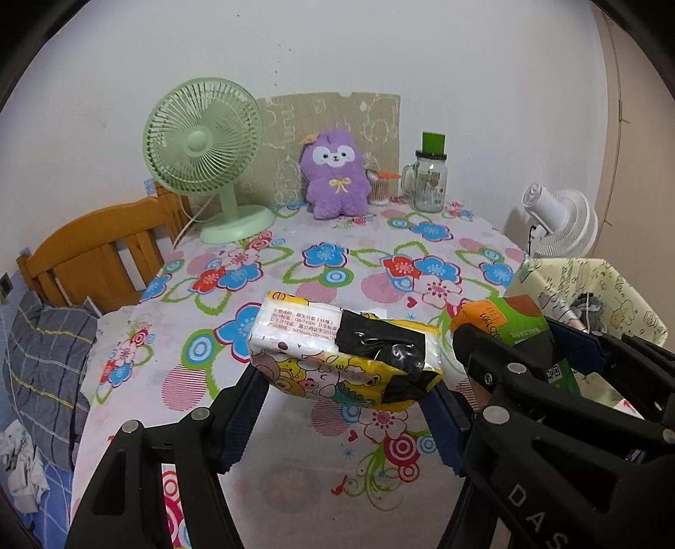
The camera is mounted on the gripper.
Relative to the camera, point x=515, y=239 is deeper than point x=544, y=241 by 185 mm.
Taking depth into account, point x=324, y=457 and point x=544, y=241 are 858 mm apart.
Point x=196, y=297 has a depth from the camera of 337 mm.
